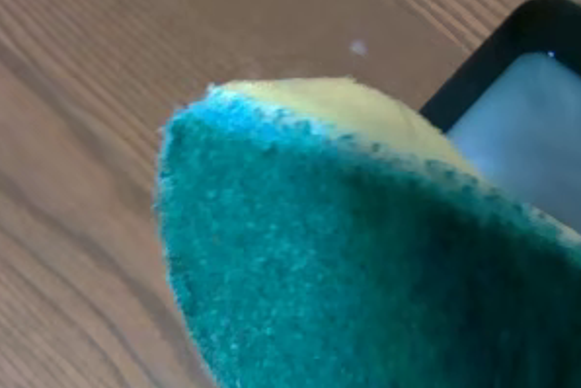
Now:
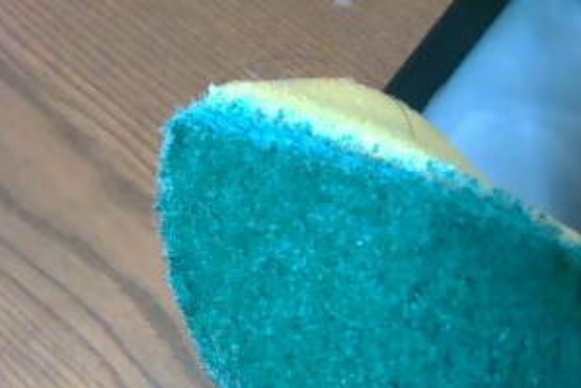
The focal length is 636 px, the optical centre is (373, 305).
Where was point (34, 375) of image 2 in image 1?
[31, 366]
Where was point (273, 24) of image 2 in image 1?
[294, 62]
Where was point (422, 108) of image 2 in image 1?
hidden
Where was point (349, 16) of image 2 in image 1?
[363, 63]
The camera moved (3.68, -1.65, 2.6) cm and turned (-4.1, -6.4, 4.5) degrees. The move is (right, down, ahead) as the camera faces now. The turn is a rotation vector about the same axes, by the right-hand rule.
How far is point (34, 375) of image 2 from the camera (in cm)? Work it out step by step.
In image 1: (31, 366)
Lens distortion: small
Without the rotation = (31, 366) rotated by (4.1, 6.4, -4.5) degrees = (123, 341)
Parallax in x = 123 - 34 = 89 px
Pixels from centre = 123 - 373 = -250 px
Depth = (focal length · move right - pixels from centre · move ahead) / parallax = (636 · 3.68 - (-250) · 2.6) / 89 = (2340.48 - (-650)) / 89 = 2990.48 / 89 = 33.6 cm
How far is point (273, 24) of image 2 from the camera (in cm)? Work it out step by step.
In image 1: (294, 62)
Lens distortion: small
Without the rotation = (294, 62) rotated by (4.1, 6.4, -4.5) degrees = (343, 15)
Parallax in x = 343 - 273 = 70 px
Pixels from centre = 343 - 373 = -30 px
Depth = (focal length · move right - pixels from centre · move ahead) / parallax = (636 · 3.68 - (-30) · 2.6) / 70 = (2340.48 - (-78)) / 70 = 2418.48 / 70 = 34.5 cm
